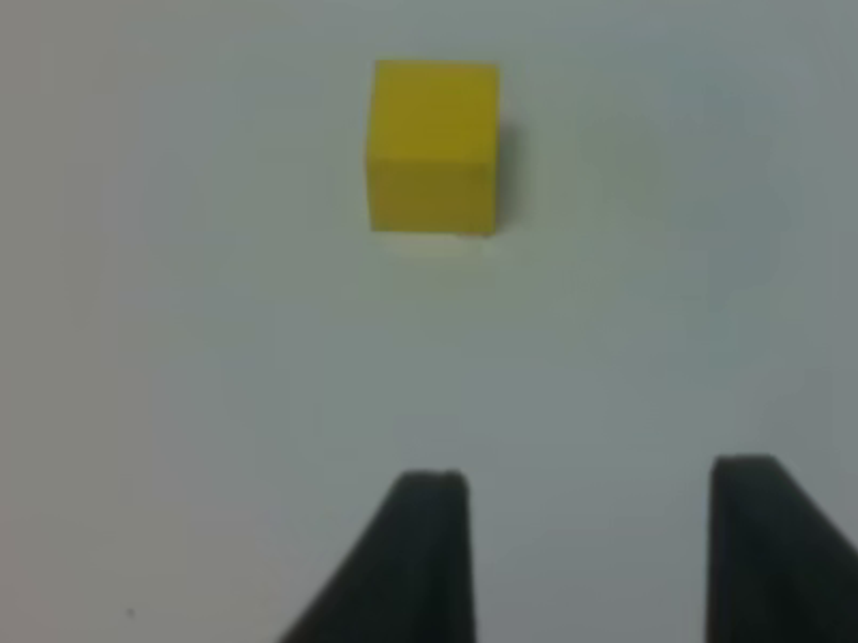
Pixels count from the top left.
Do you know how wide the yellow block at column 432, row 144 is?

0.039 metres

